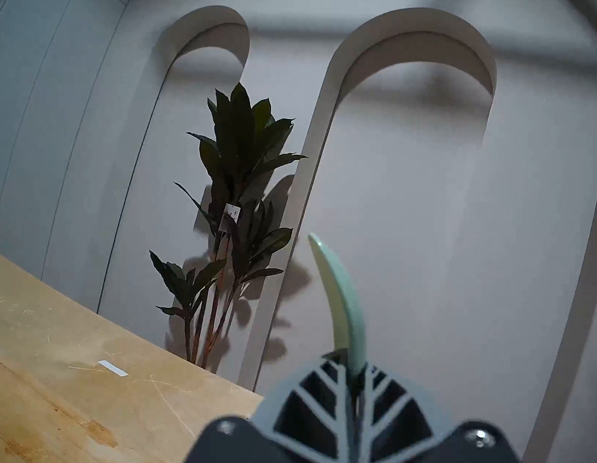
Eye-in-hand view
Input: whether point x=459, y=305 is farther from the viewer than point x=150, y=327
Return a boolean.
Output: False
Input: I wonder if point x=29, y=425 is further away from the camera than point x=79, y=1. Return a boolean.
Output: False
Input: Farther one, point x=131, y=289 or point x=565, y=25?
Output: Point x=131, y=289.
